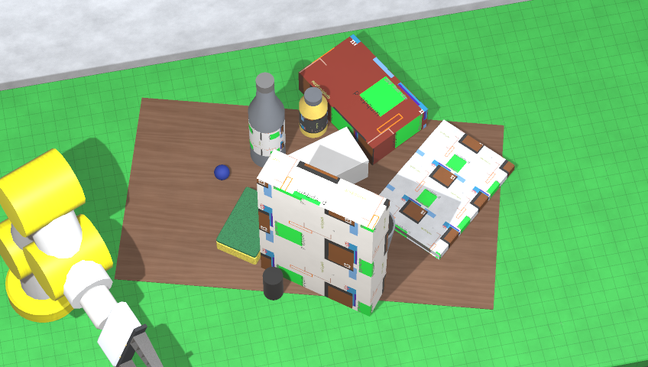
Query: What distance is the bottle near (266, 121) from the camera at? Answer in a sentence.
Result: The bottle near (266, 121) lies at roughly 3.71m from the camera.
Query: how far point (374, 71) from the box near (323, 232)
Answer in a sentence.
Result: Point (374, 71) and the box near (323, 232) are 0.44m apart.
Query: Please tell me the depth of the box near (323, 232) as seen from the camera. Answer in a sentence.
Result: Relative to the camera, the box near (323, 232) sits at a depth of 3.53m.
